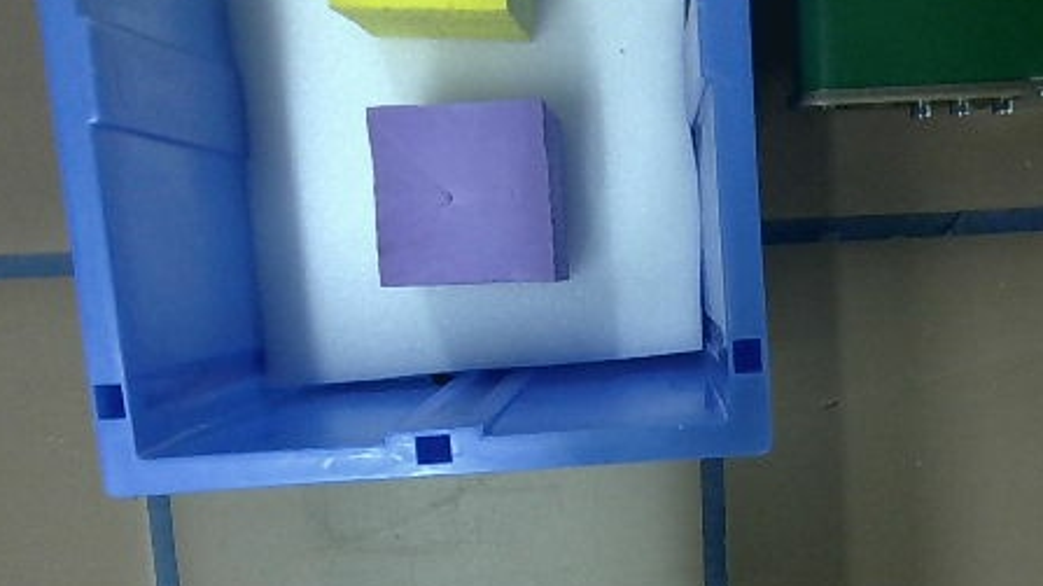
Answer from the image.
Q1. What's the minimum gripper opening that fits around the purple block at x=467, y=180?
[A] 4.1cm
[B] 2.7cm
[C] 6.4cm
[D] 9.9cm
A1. C

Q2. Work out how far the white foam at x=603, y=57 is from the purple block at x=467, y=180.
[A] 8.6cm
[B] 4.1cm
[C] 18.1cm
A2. A

